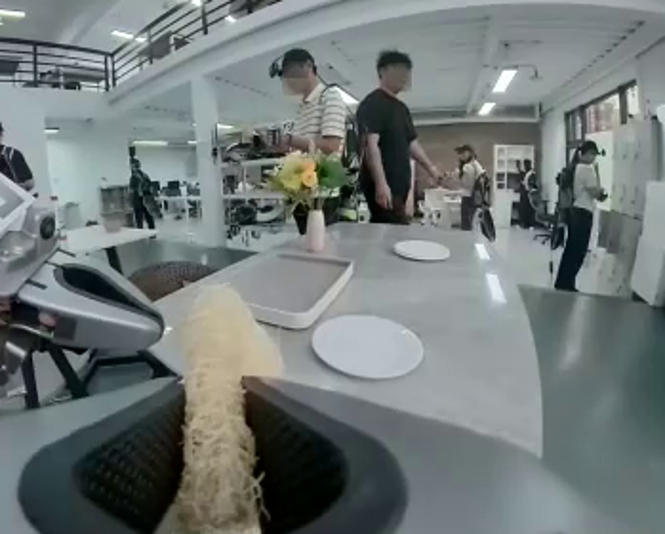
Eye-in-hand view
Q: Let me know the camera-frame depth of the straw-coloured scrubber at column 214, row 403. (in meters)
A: 0.090 m.
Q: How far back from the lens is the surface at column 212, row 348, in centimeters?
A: 10.9 cm.
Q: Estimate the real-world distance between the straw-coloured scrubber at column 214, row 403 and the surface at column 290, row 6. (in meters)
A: 3.242 m.
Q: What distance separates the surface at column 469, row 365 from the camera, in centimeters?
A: 40.0 cm.
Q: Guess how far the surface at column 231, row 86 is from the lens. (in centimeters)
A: 335.5 cm.
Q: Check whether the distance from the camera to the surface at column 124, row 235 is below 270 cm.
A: Yep.
